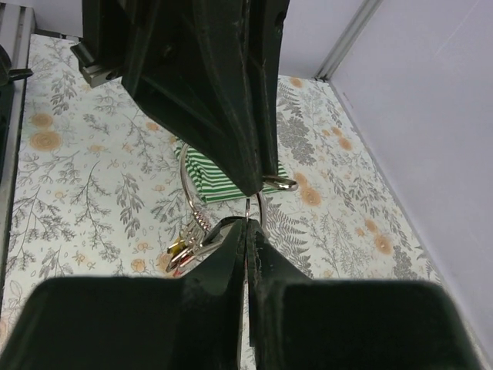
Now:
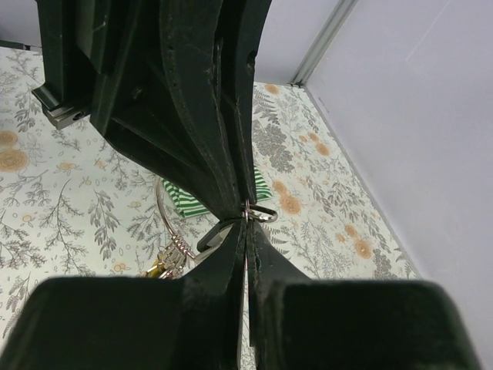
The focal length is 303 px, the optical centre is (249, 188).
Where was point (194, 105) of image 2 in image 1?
moved
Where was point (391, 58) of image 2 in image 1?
[421, 52]
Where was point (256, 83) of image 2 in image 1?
[280, 76]
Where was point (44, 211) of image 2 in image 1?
[74, 189]
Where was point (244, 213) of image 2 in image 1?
moved
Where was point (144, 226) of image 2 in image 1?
[167, 209]
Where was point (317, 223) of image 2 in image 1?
[337, 217]
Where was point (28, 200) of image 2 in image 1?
[60, 178]
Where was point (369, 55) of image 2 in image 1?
[397, 49]
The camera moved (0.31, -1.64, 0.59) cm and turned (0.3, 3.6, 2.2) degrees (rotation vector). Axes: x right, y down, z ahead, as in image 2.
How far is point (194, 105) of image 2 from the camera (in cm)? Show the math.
Match in image 1: it moved, so can't triangulate
Depth ≈ 10.5 cm
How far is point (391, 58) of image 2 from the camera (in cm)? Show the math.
Match in image 1: (421, 52)
Lens distortion: small
Corrected for the turn = (421, 52) rotated by (-0.3, -3.6, -2.2) degrees = (391, 52)
Parallax in y = 52 − 58 = -6 px, too small to triangulate
Depth ≈ 66.8 cm
